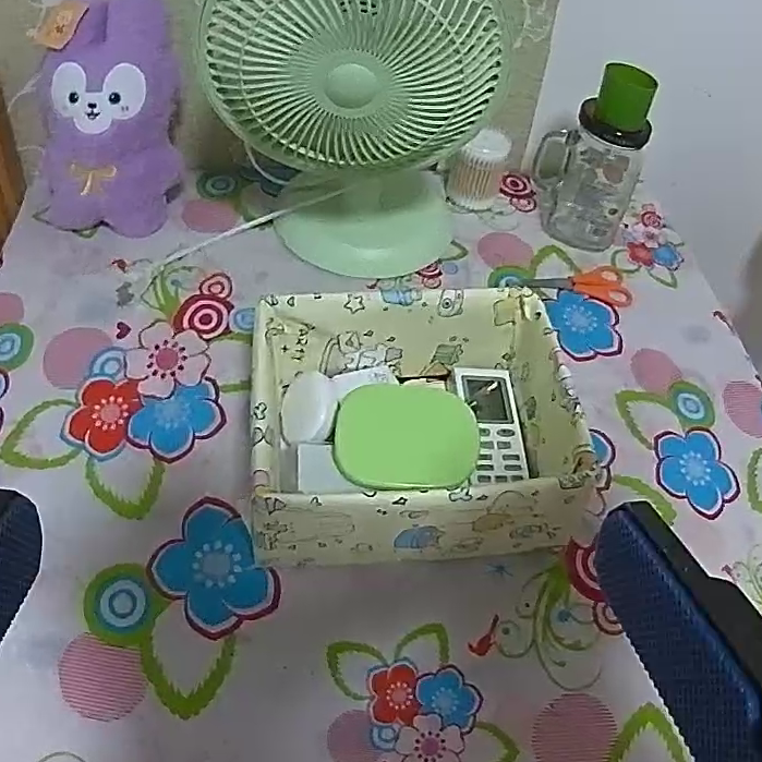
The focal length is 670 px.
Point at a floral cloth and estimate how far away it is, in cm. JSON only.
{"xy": [201, 751], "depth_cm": 31.9}
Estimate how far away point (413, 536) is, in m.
0.371
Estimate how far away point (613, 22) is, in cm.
61.2
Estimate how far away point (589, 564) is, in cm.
41.0
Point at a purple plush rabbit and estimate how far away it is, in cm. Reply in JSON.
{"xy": [110, 166], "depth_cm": 57.4}
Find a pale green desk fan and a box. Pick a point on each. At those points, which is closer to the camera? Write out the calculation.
Pale green desk fan: at (352, 33), depth ~ 39.0 cm
Box: at (413, 333), depth ~ 46.3 cm
Comparison: 39.0 < 46.3
Closer: pale green desk fan
